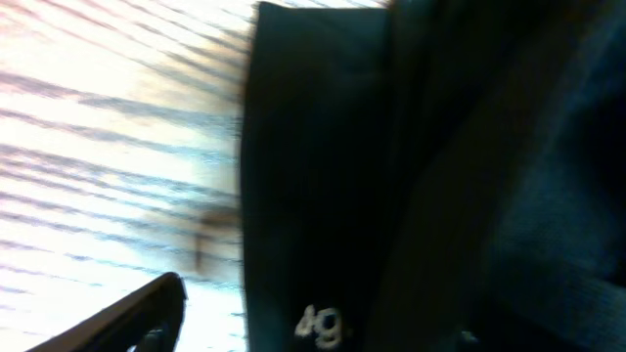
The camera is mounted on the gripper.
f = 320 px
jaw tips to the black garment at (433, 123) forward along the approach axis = 2.6 cm
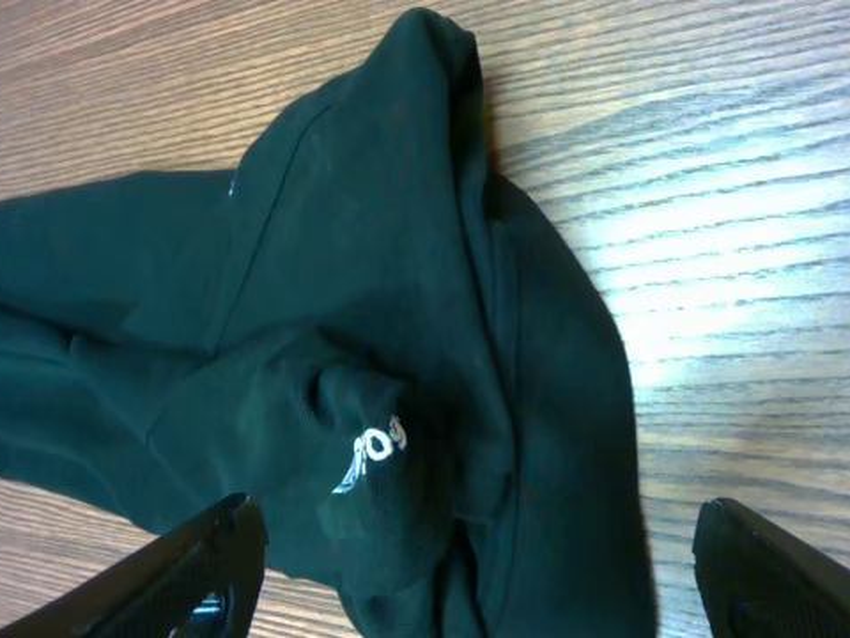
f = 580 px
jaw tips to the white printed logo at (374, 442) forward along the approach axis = 6.7 cm
